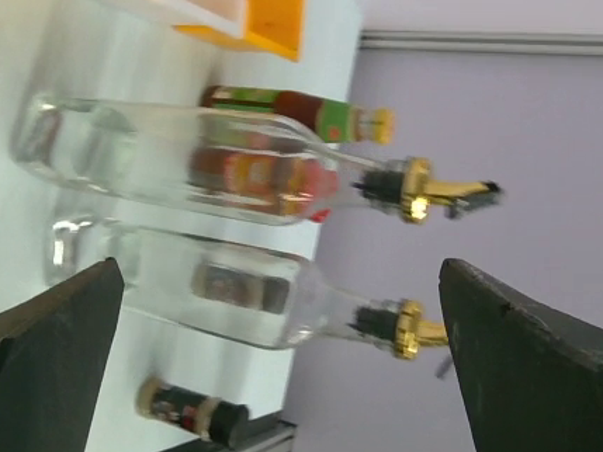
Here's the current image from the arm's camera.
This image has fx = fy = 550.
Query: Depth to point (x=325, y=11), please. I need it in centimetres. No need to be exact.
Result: about 81 centimetres
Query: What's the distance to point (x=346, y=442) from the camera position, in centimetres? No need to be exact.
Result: about 95 centimetres
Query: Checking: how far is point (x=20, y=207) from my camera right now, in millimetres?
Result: about 366 millimetres
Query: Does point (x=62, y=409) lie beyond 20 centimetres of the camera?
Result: no
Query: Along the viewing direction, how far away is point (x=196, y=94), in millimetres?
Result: about 537 millimetres
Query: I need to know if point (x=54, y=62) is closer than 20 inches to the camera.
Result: yes
